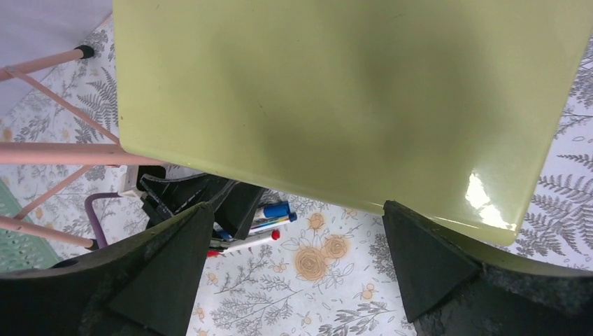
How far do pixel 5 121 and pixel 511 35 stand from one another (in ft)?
2.588

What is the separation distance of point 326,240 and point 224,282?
16.8cm

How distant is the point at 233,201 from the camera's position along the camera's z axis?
341 mm

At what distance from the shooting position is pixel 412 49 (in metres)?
0.150

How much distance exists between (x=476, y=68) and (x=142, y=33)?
8.15 inches

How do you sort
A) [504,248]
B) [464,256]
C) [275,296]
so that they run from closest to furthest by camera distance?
[464,256] < [504,248] < [275,296]

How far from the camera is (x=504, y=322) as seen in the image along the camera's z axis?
0.063 m

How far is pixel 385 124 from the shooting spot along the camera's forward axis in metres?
0.164

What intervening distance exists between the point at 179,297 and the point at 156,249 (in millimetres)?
27

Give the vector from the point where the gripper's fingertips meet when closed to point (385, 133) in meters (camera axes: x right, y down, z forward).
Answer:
(0.048, -0.039, 0.015)

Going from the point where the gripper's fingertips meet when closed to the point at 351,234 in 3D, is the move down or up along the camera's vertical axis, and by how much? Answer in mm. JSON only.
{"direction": "down", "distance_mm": 57}

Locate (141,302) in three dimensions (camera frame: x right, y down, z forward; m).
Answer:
(-0.044, 0.037, 0.084)

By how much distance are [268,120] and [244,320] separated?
343mm

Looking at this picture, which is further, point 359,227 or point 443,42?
point 359,227

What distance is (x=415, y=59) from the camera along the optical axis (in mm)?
151

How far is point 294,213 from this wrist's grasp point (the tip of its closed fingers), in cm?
23.9

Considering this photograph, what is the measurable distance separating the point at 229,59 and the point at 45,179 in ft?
1.824

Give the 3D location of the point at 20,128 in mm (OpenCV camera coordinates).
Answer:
(-520, -80, 558)

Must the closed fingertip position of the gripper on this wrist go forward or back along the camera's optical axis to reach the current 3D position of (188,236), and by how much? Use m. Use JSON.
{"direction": "back", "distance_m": 0.032}

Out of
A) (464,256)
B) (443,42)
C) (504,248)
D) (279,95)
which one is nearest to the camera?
(464,256)

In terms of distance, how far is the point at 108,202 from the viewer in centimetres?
49.6

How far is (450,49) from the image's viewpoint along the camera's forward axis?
0.474ft

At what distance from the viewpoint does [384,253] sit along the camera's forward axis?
354mm

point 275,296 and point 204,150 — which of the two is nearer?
point 204,150

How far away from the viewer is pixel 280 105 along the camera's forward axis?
0.183m

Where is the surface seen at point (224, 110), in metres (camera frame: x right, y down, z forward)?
(-0.049, -0.040, 0.198)
